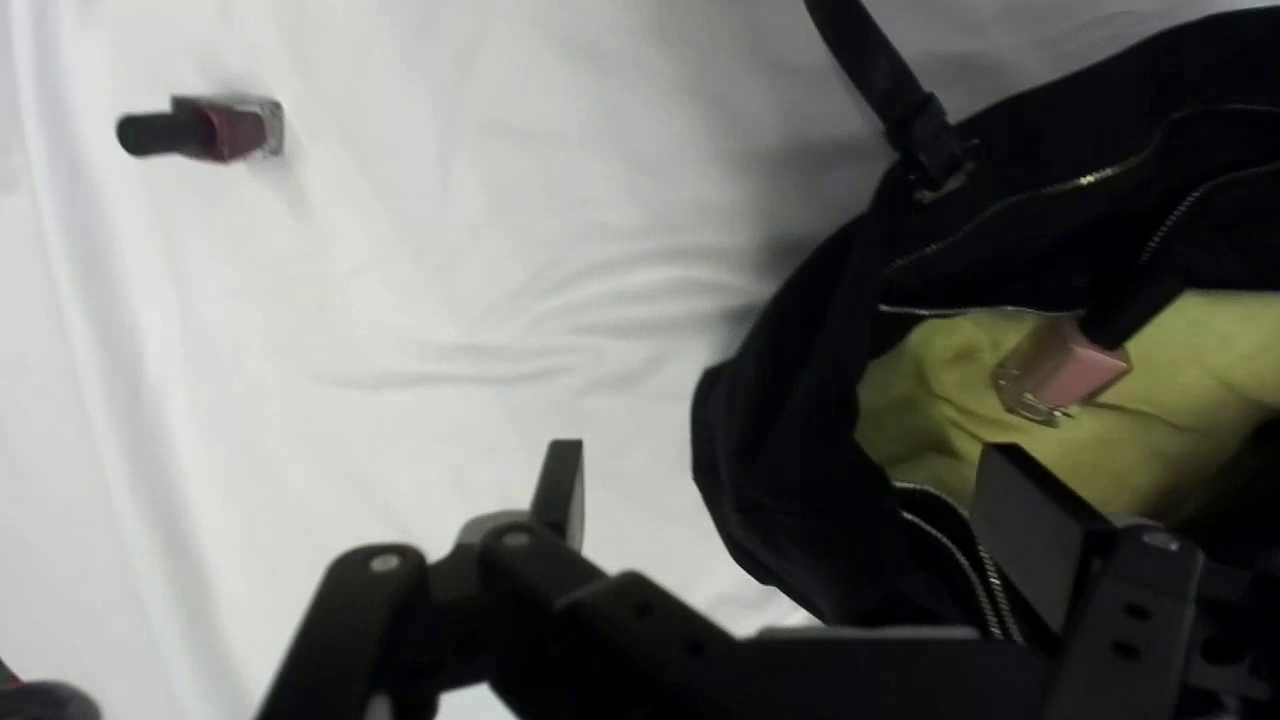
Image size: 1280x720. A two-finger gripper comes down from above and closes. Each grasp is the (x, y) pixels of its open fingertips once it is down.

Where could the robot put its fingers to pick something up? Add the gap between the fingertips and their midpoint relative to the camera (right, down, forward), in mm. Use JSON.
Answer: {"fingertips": [[193, 81], [195, 173]], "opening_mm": 39, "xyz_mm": [-196, -103, 320]}

